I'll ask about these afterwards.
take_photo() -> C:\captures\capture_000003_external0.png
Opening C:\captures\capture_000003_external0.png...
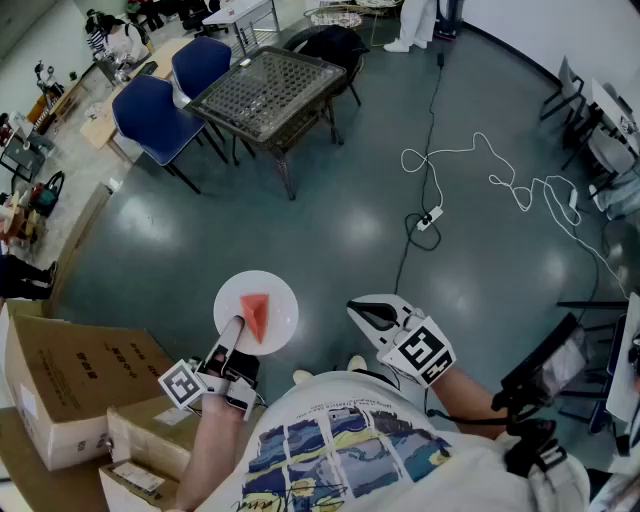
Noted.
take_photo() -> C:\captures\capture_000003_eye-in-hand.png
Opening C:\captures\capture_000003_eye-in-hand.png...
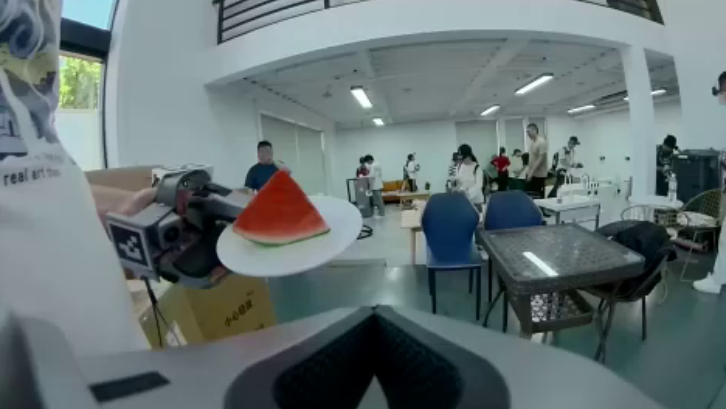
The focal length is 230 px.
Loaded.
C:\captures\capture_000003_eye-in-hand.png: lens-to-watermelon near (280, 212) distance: 0.218 m
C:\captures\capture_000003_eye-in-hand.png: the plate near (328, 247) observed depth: 0.213 m
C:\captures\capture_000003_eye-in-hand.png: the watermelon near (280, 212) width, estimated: 0.064 m
